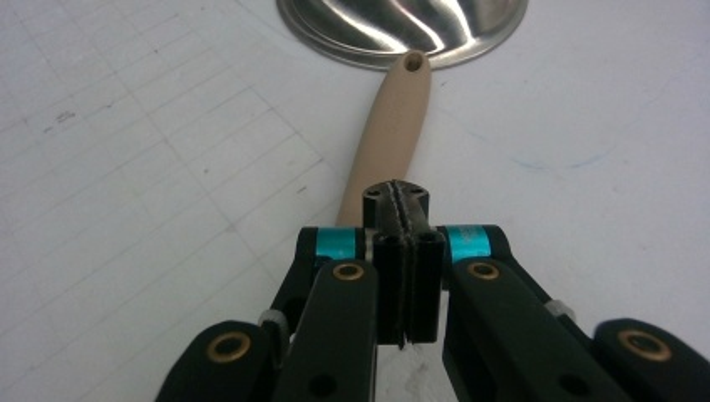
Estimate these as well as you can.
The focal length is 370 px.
What's the distance to pixel (288, 191) from the camera position, in centimeters?
Answer:
15.2cm.
i need the depth for pixel (156, 243)
Answer in centimeters.
Answer:
14.3cm.
Distance of pixel (335, 82) from the lens, in centimeters?
Answer:
18.0cm.
I need to know: is pixel (20, 228) over 30cm from the camera?
Answer:
No.
Depth difference? pixel (119, 228) vs. pixel (385, 268). Answer in centimeters.
Answer:
7.1cm.
